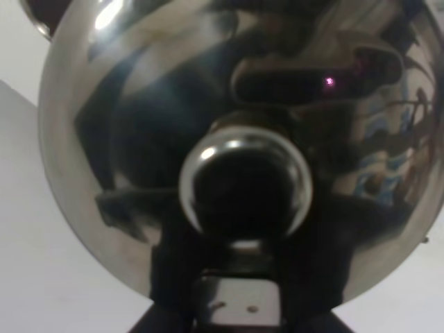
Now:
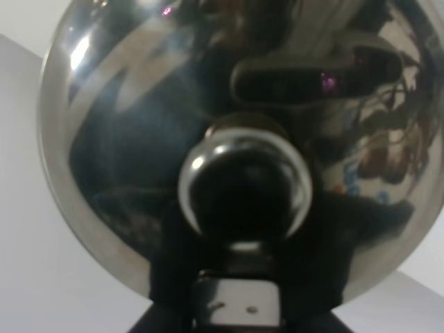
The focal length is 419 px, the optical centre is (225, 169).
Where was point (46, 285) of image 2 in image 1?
out of view
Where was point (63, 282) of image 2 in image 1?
out of view
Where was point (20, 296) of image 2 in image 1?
out of view
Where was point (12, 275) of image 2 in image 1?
out of view
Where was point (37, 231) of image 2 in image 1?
out of view
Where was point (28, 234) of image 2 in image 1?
out of view
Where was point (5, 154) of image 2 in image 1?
out of view
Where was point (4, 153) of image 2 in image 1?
out of view
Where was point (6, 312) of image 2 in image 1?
out of view
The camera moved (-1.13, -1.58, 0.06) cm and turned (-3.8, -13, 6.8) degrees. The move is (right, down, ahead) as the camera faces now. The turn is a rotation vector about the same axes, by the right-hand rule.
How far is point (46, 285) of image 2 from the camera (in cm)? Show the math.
Match in image 1: out of view, so can't triangulate
Estimated depth ≈ 40.0 cm
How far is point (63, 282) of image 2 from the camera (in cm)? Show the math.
Match in image 1: out of view, so can't triangulate
Estimated depth ≈ 40.5 cm
